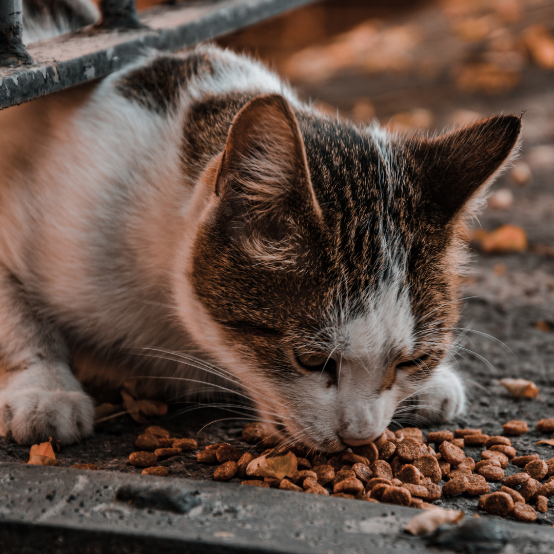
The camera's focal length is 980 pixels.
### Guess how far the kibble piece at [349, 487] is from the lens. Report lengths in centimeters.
36.5 cm

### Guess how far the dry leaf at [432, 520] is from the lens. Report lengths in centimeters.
32.9 cm

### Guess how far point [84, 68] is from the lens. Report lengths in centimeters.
43.4 cm

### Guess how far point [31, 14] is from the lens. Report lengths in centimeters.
51.8 cm

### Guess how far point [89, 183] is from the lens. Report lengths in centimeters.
42.9 cm

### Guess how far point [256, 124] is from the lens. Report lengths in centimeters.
36.0 cm

